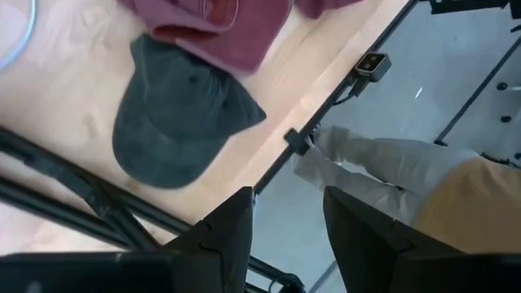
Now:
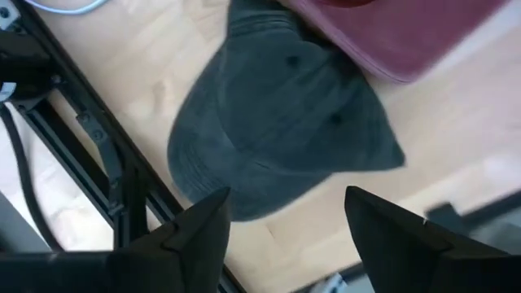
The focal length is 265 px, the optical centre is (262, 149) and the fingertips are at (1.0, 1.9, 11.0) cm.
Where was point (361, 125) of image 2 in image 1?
[239, 104]
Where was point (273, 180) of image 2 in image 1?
[201, 152]
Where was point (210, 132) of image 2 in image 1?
[151, 137]
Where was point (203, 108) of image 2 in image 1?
[139, 123]
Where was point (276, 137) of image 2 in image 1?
[198, 127]
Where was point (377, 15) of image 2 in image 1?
[226, 40]
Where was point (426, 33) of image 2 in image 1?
[254, 43]
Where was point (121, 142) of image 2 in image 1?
[75, 169]
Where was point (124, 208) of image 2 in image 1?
[111, 209]
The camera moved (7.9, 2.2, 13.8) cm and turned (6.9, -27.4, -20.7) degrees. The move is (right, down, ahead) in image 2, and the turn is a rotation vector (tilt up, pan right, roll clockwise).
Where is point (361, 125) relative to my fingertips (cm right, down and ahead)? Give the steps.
In image 1: (239, 104)
Lens distortion: small
Without the rotation = (239, 104) rotated by (-6.9, 27.4, 20.7) degrees = (382, 152)
Parallax in y = 152 - 125 = 27 px
Pixels from centre = 152 - 149 = 3 px
Depth = (focal length × move down - pixels from centre × move ahead) / parallax = (265 × 2.2 - 3 × 13.8) / 27 = (583 - 41.4) / 27 = 541.6 / 27 = 20.1 cm
Right of the camera = (x - centre x) × depth / focal length = (361 - 262) × 20.1 / 265 = 7.5 cm
Down from the camera = (y - centre y) × depth / focal length = (125 - 149) × 20.1 / 265 = -1.8 cm
Offset = (right, down, depth) - fingertips = (7.5, -1.8, 20.1) - (1.0, 1.9, 11.0) = (6.5, -3.7, 9.1) cm
Would the fingertips close on that exact spot? no
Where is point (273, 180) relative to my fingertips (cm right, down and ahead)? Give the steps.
In image 1: (201, 152)
Lens distortion: small
Without the rotation = (201, 152) rotated by (-6.9, 27.4, 20.7) degrees = (325, 185)
Parallax in x = 325 - 273 = 52 px
Pixels from centre = 325 - 262 = 63 px
Depth = (focal length × move right - pixels from centre × move ahead) / parallax = (265 × 7.9 - 63 × 13.8) / 52 = (2093.5 - 869.4) / 52 = 1224.1 / 52 = 23.5 cm
Right of the camera = (x - centre x) × depth / focal length = (273 - 262) × 23.5 / 265 = 1.0 cm
Down from the camera = (y - centre y) × depth / focal length = (180 - 149) × 23.5 / 265 = 2.7 cm
Offset = (right, down, depth) - fingertips = (1.0, 2.7, 23.5) - (1.0, 1.9, 11.0) = (0.0, 0.8, 12.5) cm
Would the fingertips close on that exact spot? no
